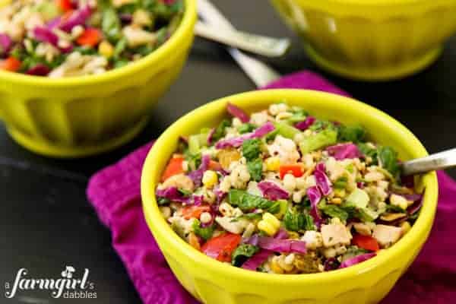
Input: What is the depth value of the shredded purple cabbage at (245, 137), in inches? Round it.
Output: 20 in
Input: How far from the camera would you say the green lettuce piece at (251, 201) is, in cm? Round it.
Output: 48 cm
